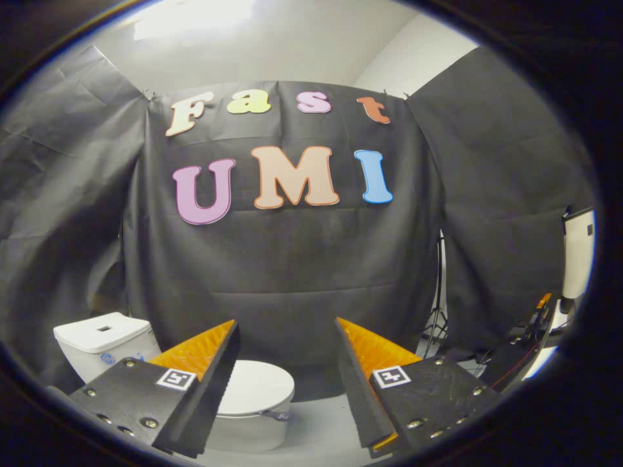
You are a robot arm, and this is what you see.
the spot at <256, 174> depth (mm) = 838
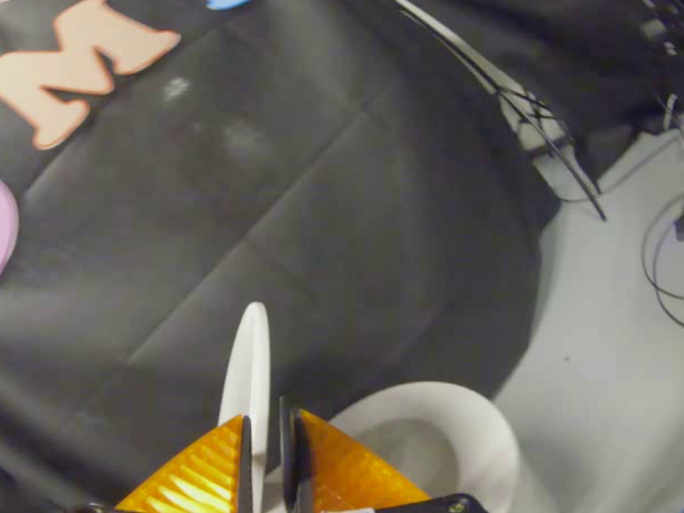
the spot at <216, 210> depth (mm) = 571
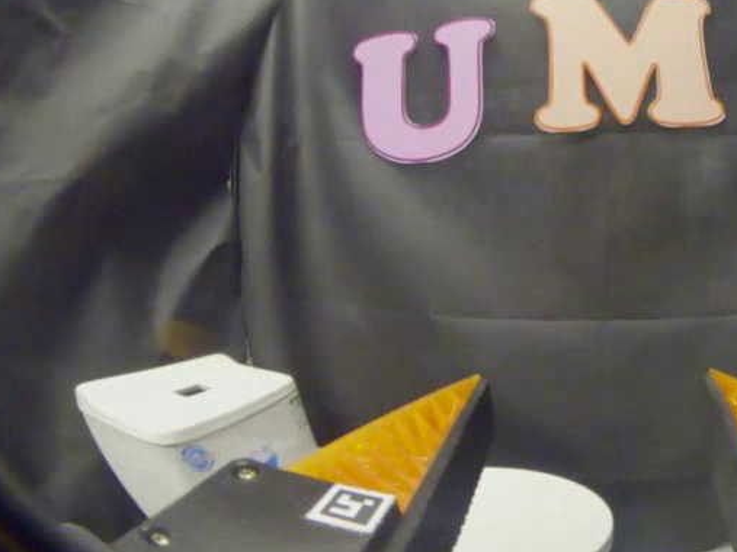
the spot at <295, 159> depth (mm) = 990
